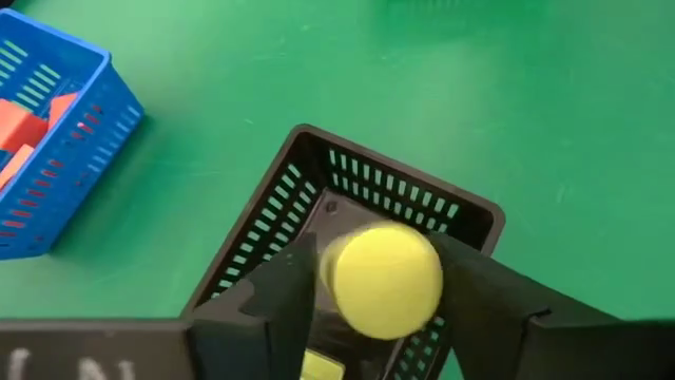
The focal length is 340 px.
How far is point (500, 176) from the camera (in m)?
0.206
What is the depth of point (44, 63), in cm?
26.4
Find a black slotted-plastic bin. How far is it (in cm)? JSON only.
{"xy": [422, 211], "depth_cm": 18.1}
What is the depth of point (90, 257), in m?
0.227
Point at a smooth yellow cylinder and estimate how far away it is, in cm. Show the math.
Position in the image: (382, 278)
Endpoints: (362, 229), (410, 333)
Apparent span = sqrt((410 - 362)**2 + (333 - 229)**2) = 115 px
Physical span ~ 2.7 cm
Distance = focal length * physical span / apparent span = 340 * 2.7 / 115 = 8.0 cm
